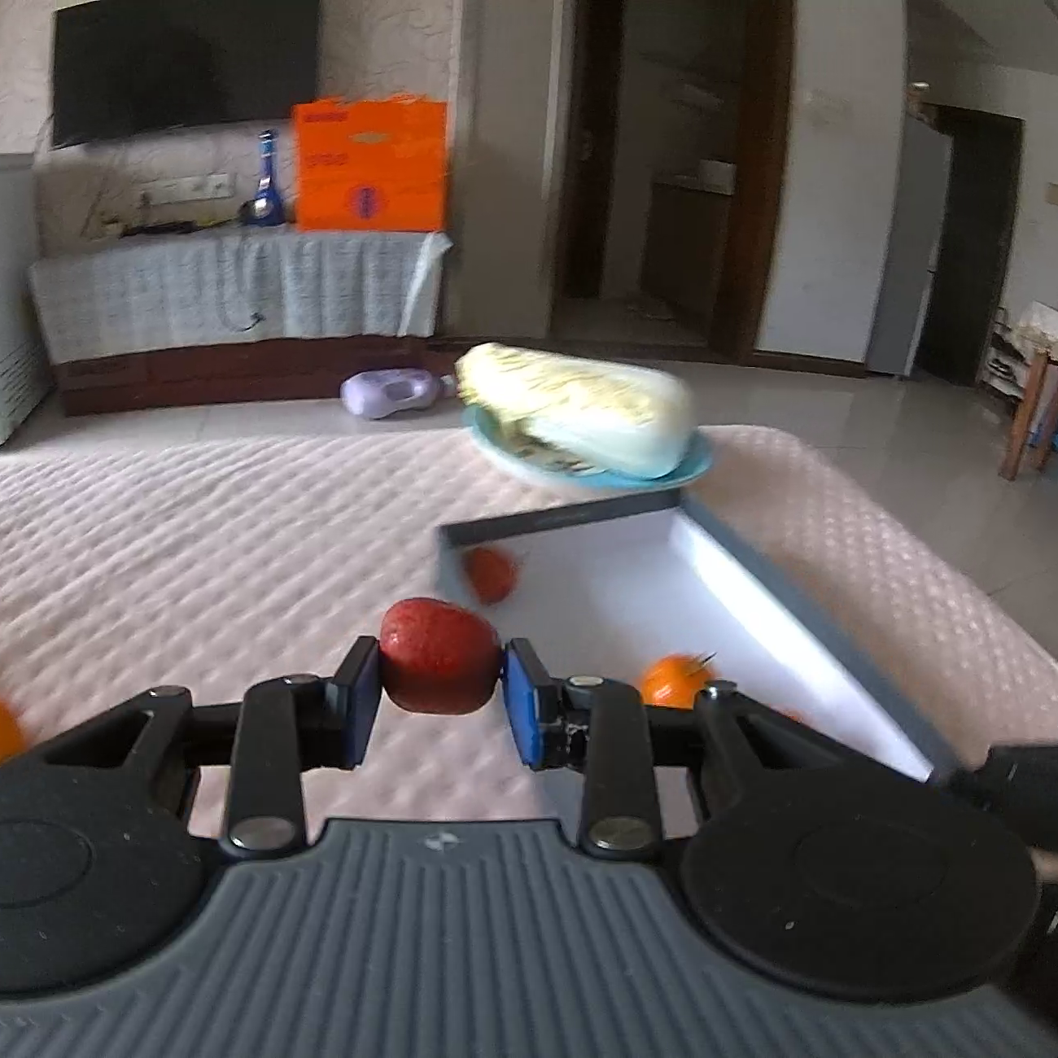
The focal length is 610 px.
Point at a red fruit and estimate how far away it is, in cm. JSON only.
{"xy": [443, 655], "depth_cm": 14.1}
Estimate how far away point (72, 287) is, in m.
1.422
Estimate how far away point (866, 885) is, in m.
0.042
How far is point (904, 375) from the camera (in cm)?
271.9
